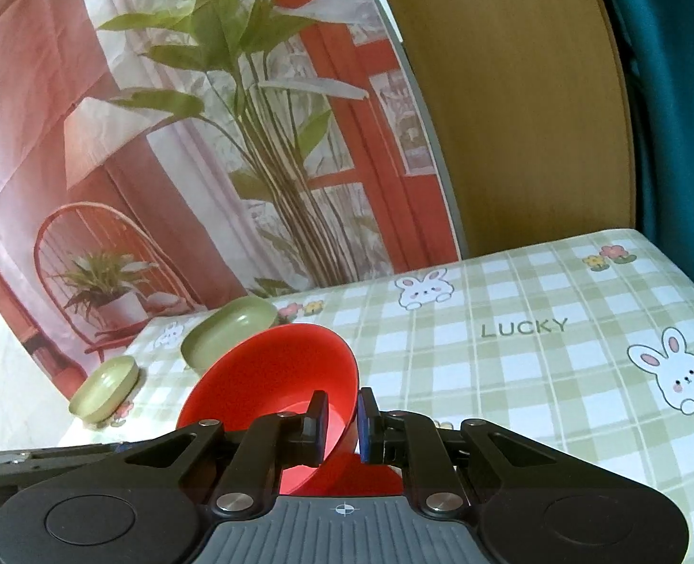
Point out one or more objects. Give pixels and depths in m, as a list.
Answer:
- bench [524, 363]: 0.294 m

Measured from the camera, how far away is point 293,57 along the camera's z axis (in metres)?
0.406

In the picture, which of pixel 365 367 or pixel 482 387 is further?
pixel 365 367

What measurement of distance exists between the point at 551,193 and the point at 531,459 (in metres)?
0.507

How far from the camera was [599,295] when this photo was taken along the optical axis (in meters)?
0.322

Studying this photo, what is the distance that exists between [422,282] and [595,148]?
1.093 feet

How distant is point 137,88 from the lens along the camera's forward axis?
0.427 metres

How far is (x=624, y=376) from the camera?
0.753 ft

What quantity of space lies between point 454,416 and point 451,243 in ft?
0.987

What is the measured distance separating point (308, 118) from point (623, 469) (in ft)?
1.701

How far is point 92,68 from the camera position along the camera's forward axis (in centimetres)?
39.6

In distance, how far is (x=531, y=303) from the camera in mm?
358

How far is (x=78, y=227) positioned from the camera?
57.3 cm

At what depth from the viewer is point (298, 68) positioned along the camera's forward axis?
416 mm

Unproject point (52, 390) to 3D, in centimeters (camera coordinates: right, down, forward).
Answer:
(-101.8, 34.7, 87.2)

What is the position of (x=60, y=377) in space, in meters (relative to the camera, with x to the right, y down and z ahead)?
(-0.908, 0.281, 0.826)

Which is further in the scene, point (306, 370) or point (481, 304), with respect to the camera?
point (481, 304)

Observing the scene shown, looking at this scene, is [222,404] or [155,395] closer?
[222,404]
